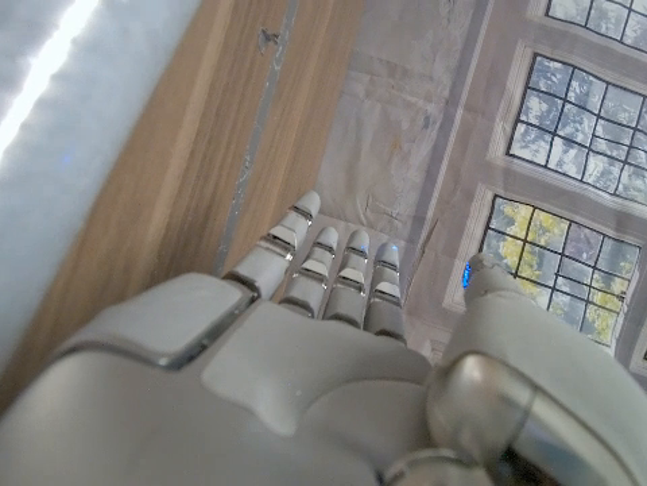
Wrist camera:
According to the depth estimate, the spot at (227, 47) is 18.9cm from the camera.
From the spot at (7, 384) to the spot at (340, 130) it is 47.2cm.
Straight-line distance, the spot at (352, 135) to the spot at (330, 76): 10.1cm.
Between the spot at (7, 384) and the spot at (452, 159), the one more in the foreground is the spot at (7, 384).
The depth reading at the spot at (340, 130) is 51.2cm.
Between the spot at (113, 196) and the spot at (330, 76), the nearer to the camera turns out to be the spot at (113, 196).
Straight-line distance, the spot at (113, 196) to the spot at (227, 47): 10.5cm.
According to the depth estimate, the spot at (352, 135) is 50.8cm from the camera.
